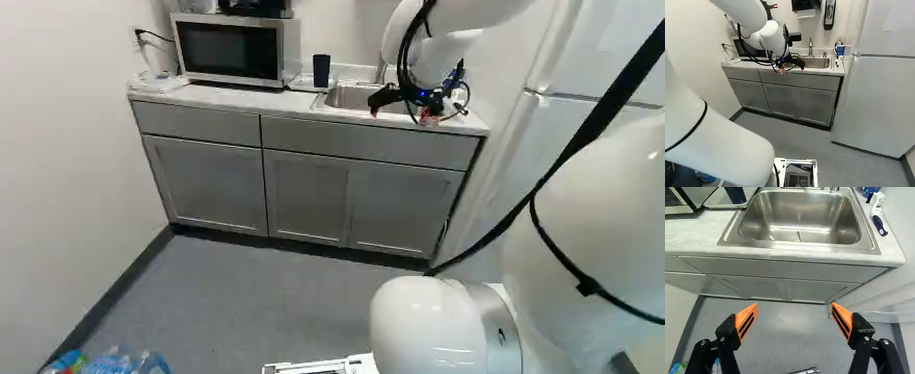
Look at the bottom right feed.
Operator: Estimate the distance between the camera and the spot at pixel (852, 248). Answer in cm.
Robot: Somewhere near 35.1 cm.
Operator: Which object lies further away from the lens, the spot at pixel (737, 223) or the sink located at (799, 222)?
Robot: The more distant is the sink located at (799, 222).
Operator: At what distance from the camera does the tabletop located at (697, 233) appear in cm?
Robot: Close to 38.8 cm.
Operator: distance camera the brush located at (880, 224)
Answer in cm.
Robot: That's 37.8 cm.
